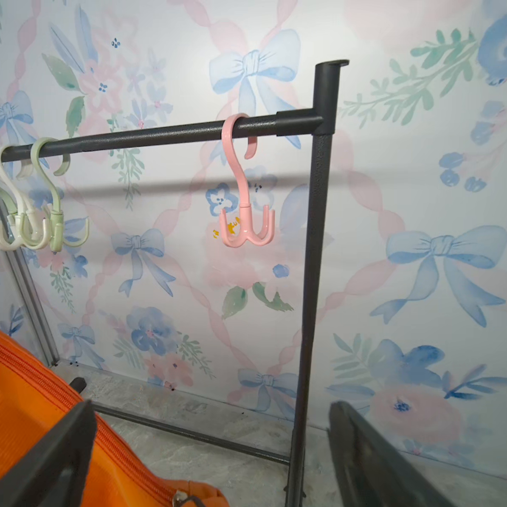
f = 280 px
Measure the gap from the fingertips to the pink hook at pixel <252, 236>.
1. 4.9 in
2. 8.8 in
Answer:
2.
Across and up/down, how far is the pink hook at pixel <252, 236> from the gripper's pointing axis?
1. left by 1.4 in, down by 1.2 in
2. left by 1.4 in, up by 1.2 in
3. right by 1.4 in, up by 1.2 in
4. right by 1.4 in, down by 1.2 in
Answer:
4.
